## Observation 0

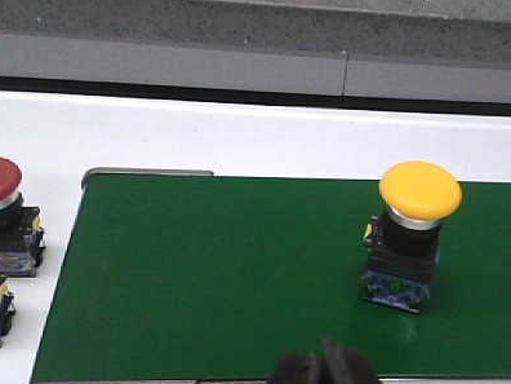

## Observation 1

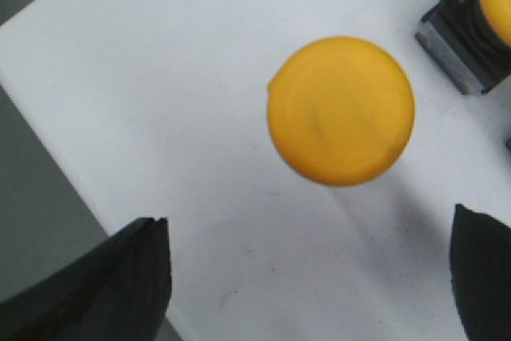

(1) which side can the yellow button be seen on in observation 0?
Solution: Right
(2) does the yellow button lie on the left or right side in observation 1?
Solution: Right
